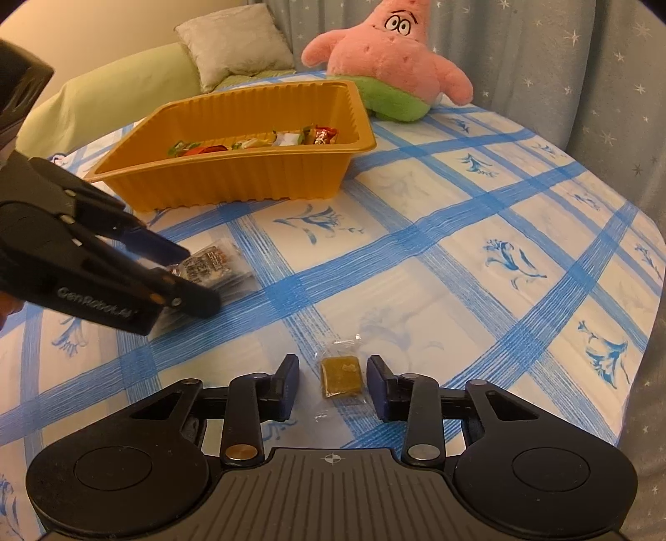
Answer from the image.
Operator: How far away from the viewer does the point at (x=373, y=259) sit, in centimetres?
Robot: 22.7
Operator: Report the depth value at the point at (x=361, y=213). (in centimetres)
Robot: 26.2
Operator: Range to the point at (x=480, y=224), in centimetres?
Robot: 25.3
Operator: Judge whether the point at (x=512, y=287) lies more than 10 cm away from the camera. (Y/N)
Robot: Y
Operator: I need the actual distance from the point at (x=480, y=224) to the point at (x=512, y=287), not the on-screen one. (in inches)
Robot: 2.9
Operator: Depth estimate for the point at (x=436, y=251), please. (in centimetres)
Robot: 23.1
